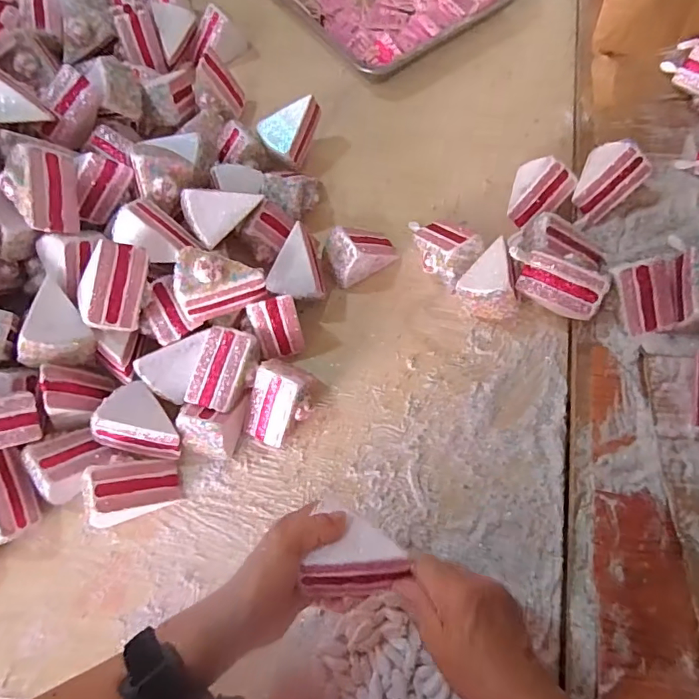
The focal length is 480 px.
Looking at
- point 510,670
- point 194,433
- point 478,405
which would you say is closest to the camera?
point 510,670

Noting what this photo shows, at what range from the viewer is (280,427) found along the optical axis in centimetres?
53.2

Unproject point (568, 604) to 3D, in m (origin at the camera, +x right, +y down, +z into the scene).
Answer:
(0.218, 0.254, 0.475)

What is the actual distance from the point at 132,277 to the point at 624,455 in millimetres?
567

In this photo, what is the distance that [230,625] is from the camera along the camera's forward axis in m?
0.341

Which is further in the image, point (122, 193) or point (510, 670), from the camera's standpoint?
point (122, 193)

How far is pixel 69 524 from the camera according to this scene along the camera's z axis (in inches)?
21.19

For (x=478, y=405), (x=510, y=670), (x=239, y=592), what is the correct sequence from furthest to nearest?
1. (x=478, y=405)
2. (x=239, y=592)
3. (x=510, y=670)

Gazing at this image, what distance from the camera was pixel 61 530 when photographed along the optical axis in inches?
21.06

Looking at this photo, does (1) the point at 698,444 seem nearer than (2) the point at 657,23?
Yes

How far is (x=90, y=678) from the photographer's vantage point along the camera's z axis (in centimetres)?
32.1

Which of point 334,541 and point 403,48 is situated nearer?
point 334,541

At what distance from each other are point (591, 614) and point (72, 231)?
0.684 meters

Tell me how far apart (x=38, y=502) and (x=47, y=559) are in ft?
0.207

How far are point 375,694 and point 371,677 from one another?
0.049ft

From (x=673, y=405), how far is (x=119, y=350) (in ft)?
2.030

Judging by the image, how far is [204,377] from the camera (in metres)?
0.520

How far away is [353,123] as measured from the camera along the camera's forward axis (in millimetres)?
745

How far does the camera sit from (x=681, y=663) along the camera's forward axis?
45.1cm

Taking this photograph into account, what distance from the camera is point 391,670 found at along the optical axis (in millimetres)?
461

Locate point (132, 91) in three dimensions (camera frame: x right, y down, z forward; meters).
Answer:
(-0.300, -0.356, 0.659)

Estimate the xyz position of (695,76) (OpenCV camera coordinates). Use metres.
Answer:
(0.494, -0.390, 0.681)

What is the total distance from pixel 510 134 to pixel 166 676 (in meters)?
0.785
